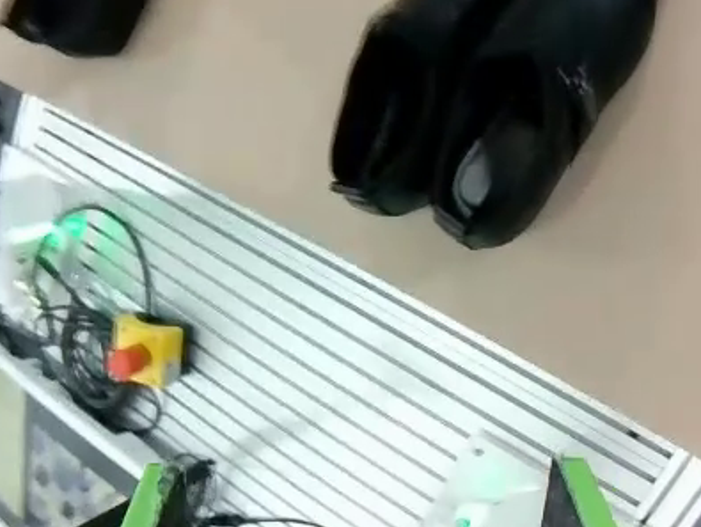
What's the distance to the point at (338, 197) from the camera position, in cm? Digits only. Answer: 50.9
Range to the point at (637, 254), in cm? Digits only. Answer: 40.4
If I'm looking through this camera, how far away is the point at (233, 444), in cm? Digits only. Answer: 77.0
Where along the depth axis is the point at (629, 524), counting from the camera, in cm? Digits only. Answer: 54.4
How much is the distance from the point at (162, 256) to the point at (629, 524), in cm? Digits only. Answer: 62.1
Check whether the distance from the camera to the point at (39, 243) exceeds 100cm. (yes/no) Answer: No.
